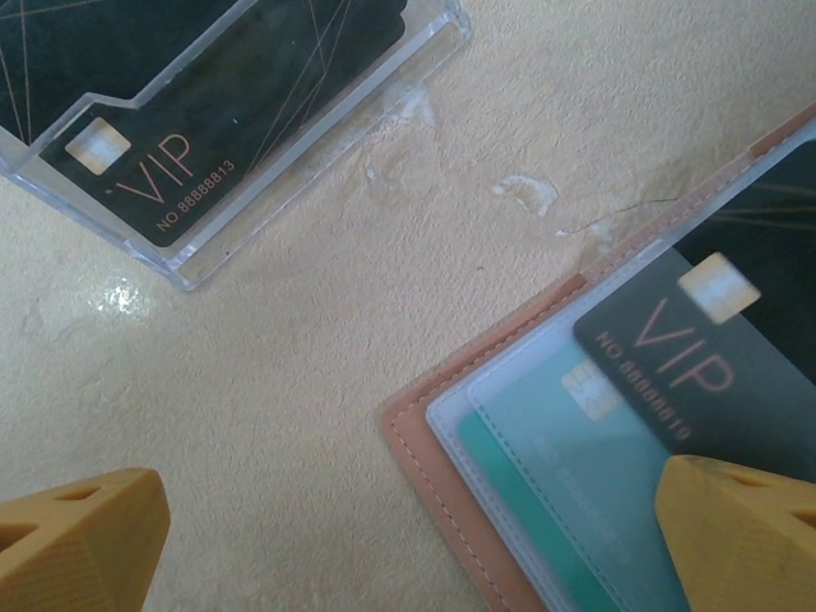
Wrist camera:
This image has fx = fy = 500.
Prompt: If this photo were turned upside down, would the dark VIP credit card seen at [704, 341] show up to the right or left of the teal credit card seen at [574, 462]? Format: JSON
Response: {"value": "left"}

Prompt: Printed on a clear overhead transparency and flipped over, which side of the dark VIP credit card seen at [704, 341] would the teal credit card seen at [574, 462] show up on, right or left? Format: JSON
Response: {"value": "right"}

